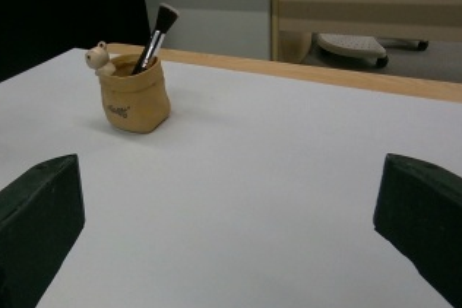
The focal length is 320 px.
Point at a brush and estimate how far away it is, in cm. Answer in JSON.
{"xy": [168, 13], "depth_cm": 36.0}
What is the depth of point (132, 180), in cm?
32.6
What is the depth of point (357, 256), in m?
0.23
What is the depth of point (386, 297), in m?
0.20
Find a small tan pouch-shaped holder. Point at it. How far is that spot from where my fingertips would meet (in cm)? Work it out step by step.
Where the fingertips would meet: pixel (225, 163), depth: about 11.2 cm
Small tan pouch-shaped holder: pixel (135, 98), depth: about 36.3 cm
Forward = object depth - fingertip depth = 36.3 - 11.2 = 25.1 cm
Right of the fingertips: about -8.3 cm
Down from the fingertips: about -6.0 cm
Straight-line distance = sqrt(forward^2 + right^2 + down^2) = sqrt(25.1^2 + (-8.3)^2 + (-6.0)^2) = 27.1 cm
